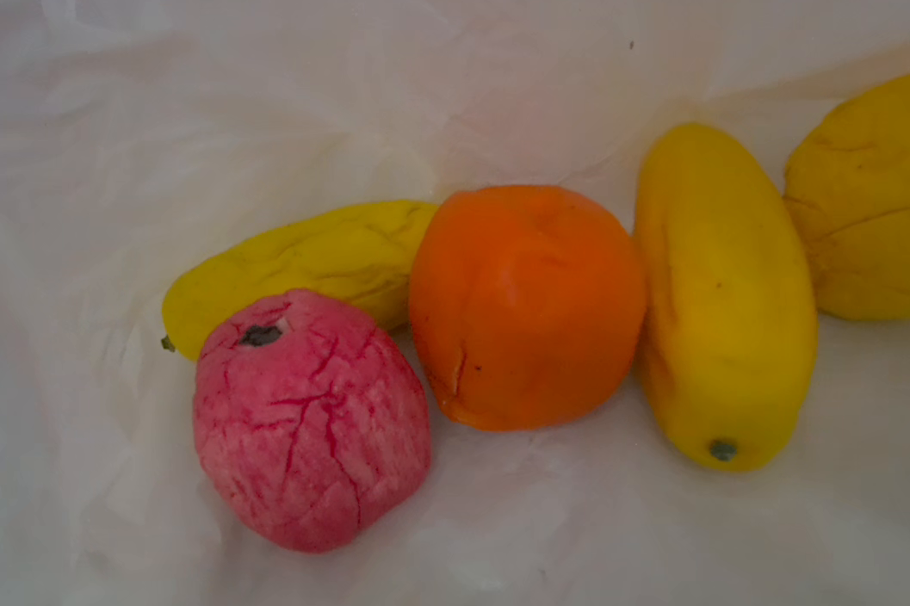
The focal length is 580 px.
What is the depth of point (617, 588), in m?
0.162
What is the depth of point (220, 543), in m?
0.191
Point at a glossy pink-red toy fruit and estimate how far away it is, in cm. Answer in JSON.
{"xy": [312, 422], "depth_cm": 14.9}
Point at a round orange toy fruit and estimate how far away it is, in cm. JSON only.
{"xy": [527, 307], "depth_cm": 16.0}
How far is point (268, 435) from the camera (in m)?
0.149
